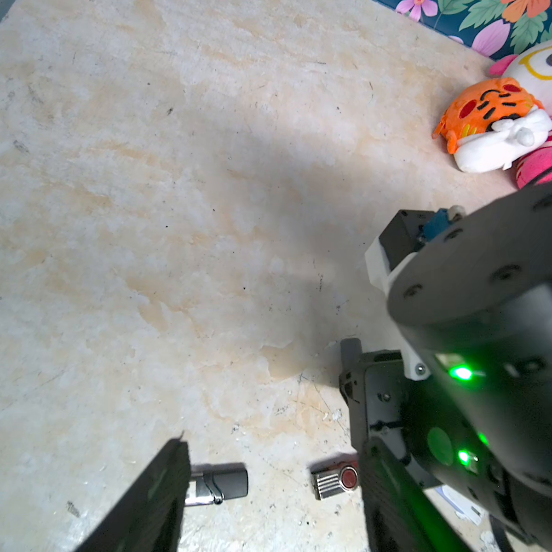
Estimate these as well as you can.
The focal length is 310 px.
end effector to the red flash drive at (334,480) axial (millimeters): 85
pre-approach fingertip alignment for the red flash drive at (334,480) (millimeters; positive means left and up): (-41, -154)
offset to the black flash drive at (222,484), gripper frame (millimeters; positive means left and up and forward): (+43, -140, +74)
